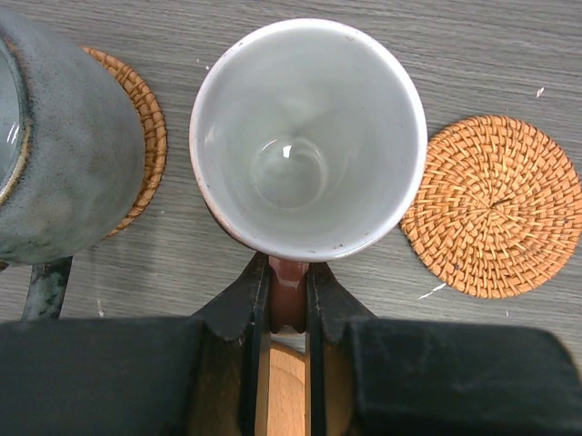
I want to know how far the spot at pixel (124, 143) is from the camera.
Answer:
14.0 cm.
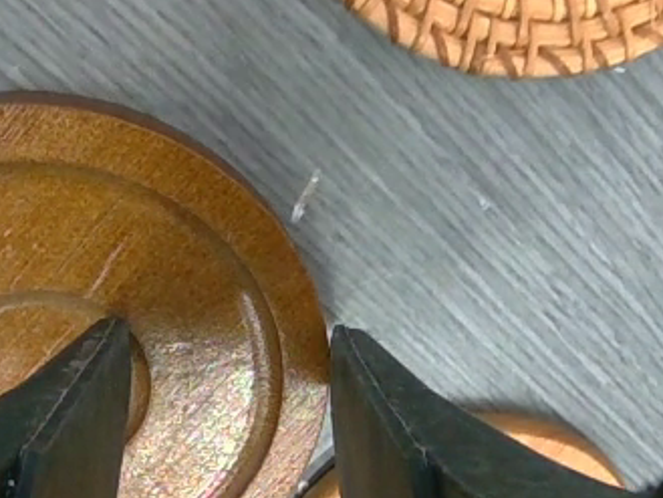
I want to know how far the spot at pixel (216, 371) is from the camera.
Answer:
14.9 cm.
